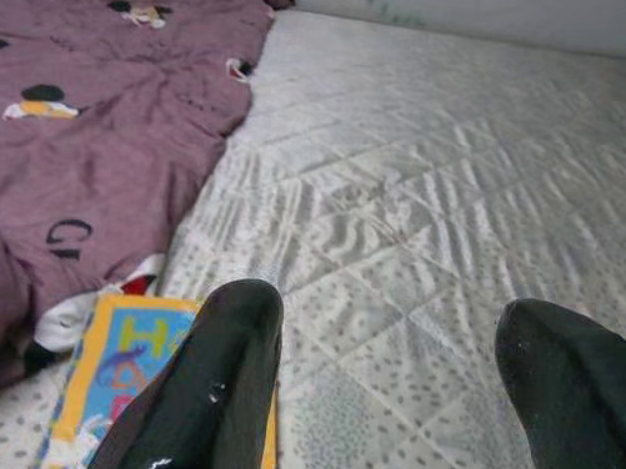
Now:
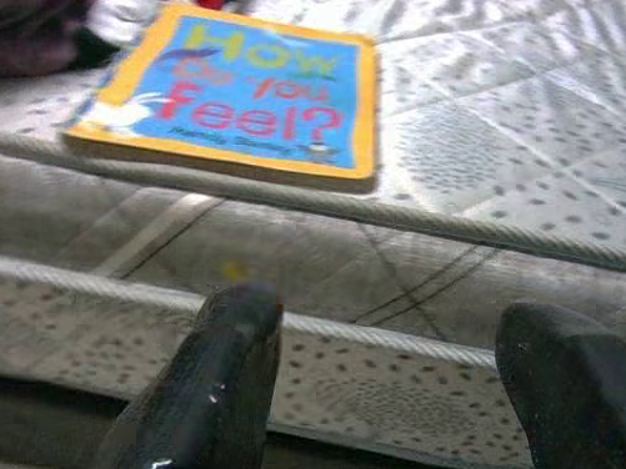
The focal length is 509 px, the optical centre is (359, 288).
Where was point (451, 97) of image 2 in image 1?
[335, 360]
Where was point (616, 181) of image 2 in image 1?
[456, 437]
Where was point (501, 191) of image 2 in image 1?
[371, 466]
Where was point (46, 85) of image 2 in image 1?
[3, 403]
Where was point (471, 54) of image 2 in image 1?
[351, 303]
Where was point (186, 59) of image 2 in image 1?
[121, 365]
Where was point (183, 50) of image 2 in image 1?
[117, 355]
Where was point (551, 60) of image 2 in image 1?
[414, 297]
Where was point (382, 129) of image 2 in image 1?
[282, 410]
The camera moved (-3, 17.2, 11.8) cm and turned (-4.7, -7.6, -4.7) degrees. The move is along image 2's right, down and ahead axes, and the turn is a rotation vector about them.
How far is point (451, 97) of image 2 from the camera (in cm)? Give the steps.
Same point in image 1: (335, 360)
Lens distortion: small
With the camera's turn undone = (335, 360) rotated by (4.7, 7.6, 4.7) degrees = (398, 318)
Shift in y = 318 − 97 = 221 px
Pixels from centre = 318 − 288 = 30 px
Depth = (focal length × move down − pixels from centre × move ahead) ÷ shift = (509 × 17.2 − 30 × 11.8) ÷ 221 = (8754.8 − 354) ÷ 221 = 8400.8 ÷ 221 = 38.0 cm
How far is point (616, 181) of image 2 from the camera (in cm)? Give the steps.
Same point in image 1: (456, 437)
Lens distortion: small
With the camera's turn undone = (456, 437) rotated by (4.7, 7.6, 4.7) degrees = (514, 407)
Shift in y = 407 − 181 = 226 px
Pixels from centre = 407 − 288 = 119 px
Depth = (focal length × move down − pixels from centre × move ahead) ÷ shift = (509 × 17.2 − 119 × 11.8) ÷ 226 = (8754.8 − 1404.2) ÷ 226 = 7350.6 ÷ 226 = 32.5 cm
